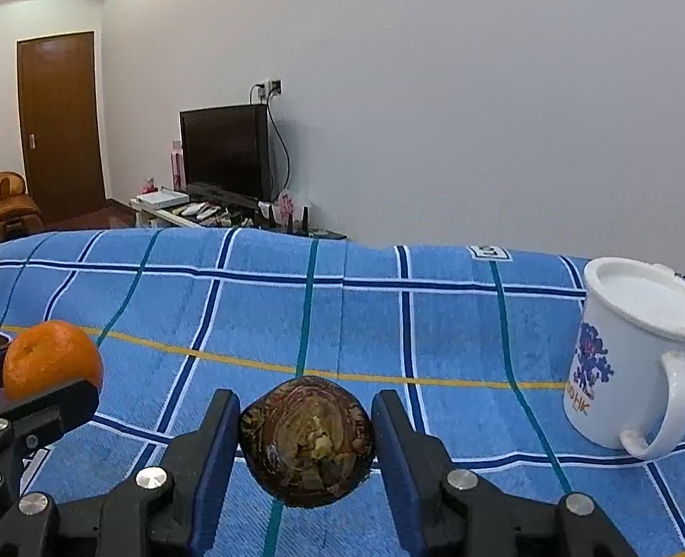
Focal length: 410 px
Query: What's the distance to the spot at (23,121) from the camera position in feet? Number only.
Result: 9.6
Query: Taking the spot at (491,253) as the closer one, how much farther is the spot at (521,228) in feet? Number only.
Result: 2.7
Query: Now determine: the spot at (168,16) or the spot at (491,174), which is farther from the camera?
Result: spot at (168,16)
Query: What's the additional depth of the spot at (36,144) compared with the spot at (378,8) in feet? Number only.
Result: 6.1
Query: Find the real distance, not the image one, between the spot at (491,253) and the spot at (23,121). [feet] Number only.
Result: 14.6
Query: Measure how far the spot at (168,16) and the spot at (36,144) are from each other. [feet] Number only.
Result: 7.1
